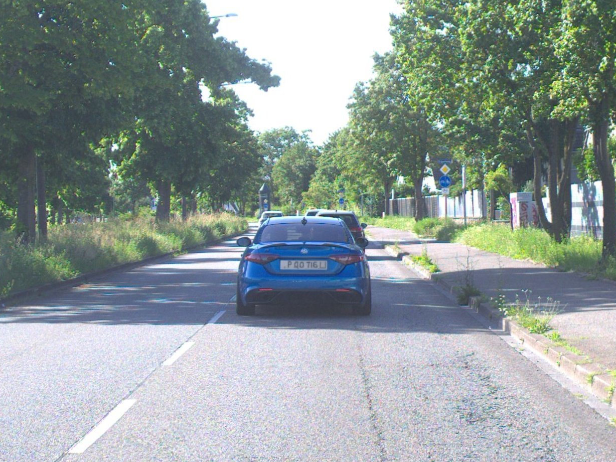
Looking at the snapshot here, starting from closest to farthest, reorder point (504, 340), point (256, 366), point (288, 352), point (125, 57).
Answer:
1. point (256, 366)
2. point (288, 352)
3. point (504, 340)
4. point (125, 57)

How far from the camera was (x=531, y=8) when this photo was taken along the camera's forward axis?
2676 centimetres

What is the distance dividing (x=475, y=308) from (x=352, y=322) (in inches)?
142

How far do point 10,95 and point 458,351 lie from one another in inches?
602

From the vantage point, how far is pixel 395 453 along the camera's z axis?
11.2 m

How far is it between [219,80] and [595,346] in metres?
59.6

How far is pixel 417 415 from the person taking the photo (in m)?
13.2

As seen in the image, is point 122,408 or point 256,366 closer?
point 122,408

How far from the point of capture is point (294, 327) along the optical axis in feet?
75.9

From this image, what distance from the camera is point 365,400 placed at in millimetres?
14273

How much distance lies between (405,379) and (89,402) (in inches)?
127

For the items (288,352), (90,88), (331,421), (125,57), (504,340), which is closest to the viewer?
(331,421)

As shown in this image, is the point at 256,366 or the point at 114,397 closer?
the point at 114,397

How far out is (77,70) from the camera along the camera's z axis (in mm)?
34161

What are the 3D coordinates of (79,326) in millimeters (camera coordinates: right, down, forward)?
(-3145, 1304, 23693)

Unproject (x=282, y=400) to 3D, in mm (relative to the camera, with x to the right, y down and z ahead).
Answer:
(-212, 1394, 14245)

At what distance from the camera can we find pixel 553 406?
14.0 m

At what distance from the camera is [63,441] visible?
11.7m

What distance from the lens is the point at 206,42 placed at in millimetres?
77841

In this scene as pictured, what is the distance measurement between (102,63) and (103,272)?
718cm

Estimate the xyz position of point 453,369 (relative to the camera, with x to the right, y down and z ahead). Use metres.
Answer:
(1.44, 1.37, 17.01)

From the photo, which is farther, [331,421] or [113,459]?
[331,421]

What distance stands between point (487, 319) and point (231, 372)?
29.3 ft
